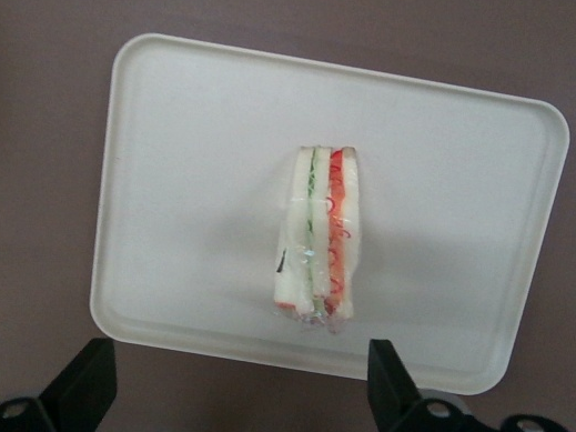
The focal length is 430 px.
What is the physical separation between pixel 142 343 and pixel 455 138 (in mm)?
326

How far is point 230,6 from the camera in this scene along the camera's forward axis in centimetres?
34.0

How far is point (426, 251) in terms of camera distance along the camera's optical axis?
378 millimetres

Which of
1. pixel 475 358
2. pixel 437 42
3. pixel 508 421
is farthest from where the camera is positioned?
pixel 475 358

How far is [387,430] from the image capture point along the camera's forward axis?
0.402 ft

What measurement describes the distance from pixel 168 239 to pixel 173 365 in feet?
0.397

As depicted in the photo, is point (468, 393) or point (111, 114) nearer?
point (111, 114)

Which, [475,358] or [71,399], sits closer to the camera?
[71,399]

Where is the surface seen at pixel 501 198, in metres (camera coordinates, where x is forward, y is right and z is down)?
(0.370, 0.181, -0.015)

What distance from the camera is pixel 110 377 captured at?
148 mm

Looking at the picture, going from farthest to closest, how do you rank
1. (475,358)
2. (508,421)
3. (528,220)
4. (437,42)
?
(475,358) → (528,220) → (437,42) → (508,421)

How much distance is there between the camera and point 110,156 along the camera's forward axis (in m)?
0.360

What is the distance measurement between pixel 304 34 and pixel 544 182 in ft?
0.776

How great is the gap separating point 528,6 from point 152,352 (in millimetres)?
435

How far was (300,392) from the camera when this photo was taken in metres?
0.405

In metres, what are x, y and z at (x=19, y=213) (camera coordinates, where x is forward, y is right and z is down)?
(0.371, -0.236, -0.002)

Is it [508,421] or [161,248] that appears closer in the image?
[508,421]

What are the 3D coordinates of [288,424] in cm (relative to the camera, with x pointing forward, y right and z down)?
(41.1, 0.0, 19.8)

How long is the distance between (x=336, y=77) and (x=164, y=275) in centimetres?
22.6

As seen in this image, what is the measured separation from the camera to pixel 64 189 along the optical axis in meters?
0.367

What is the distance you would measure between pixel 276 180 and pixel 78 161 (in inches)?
6.74

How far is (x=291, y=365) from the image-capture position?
39.8 cm

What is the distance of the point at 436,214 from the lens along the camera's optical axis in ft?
1.221
